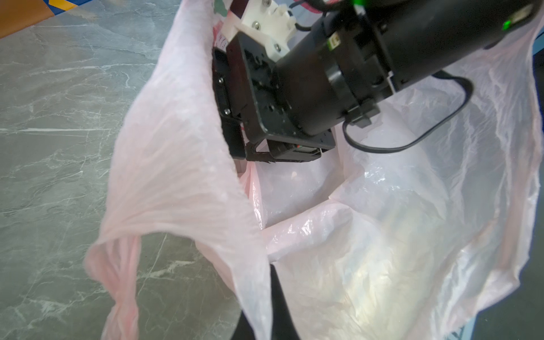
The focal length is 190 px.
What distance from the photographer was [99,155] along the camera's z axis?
280 millimetres

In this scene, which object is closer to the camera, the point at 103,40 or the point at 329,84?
the point at 329,84

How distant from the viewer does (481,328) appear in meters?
0.21

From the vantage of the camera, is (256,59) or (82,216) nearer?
(256,59)

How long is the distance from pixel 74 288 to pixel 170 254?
105 mm

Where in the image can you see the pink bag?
[182, 176]

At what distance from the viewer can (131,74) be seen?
347 mm

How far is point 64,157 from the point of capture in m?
0.28

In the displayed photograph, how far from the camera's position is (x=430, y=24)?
8.0cm

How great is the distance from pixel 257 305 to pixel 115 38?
0.52 meters

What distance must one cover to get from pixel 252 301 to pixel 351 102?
103mm

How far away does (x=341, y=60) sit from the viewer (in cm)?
9.9

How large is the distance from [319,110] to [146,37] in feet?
1.45

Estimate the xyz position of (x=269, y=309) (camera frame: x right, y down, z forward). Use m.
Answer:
(0.001, 0.046, 0.066)

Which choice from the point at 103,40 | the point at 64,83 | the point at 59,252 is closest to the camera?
the point at 59,252

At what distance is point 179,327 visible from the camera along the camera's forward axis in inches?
8.14

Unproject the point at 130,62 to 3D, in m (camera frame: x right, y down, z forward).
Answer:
(-0.254, -0.183, 0.358)

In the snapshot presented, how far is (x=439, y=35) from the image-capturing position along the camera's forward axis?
0.08 meters
